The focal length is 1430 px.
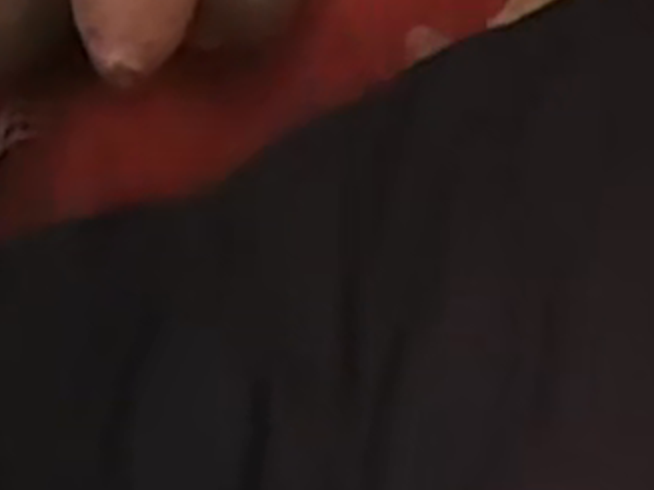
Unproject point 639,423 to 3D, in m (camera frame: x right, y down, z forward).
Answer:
(0.079, 0.045, 0.360)

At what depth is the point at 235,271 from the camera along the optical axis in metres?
0.36

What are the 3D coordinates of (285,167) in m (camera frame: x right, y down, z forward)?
(-0.011, -0.021, 0.378)

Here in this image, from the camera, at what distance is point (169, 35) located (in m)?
0.60

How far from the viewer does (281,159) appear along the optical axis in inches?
14.92

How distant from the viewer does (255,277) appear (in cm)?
35.7

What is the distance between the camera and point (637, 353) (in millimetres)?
357

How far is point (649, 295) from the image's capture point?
35.9cm

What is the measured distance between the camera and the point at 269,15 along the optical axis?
0.67 m

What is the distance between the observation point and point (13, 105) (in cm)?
69.2

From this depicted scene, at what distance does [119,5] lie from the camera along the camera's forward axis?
1.959 ft

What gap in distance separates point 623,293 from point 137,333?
12.1 centimetres

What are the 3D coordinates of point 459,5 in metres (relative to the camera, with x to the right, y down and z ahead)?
(0.072, -0.132, 0.775)
